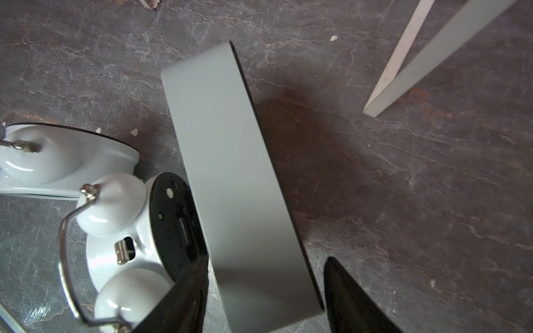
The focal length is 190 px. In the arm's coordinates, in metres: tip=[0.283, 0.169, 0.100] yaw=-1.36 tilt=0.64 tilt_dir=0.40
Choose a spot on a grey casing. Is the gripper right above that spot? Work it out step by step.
Grey casing: at (265, 280)
Where the gripper would land: (264, 269)
Gap right in the picture ≈ 0.002 m
Gap up in the picture ≈ 0.000 m
Picture right, in the arm's axes = (cos(yaw), sin(yaw)) = (cos(-1.36), sin(-1.36)) = (0.209, -0.978)
Picture up, in the arm's axes = (-sin(yaw), cos(yaw)) = (0.978, 0.209)
Move = gap right · picture right + gap up · picture up = 0.002 · (0.209, -0.978) + 0.000 · (0.978, 0.209) = (0.000, -0.002) m
New position = tip + move = (0.283, 0.169) + (0.000, -0.002) = (0.283, 0.167) m
Length of the move = √(0.000² + (-0.002)²) = 0.002 m
Lined up (within 0.02 m)? 0.002 < 0.02, so yes
